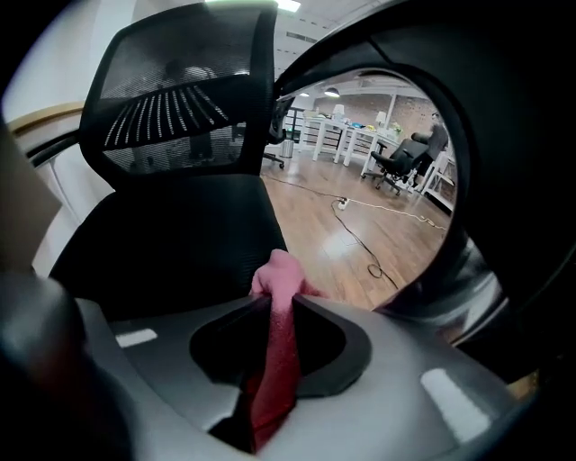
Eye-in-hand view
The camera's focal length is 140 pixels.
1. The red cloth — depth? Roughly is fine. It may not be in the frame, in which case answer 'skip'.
4 in
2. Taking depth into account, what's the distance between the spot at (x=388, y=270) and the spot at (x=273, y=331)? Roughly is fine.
36 in
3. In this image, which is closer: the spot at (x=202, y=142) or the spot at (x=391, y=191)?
The spot at (x=202, y=142)
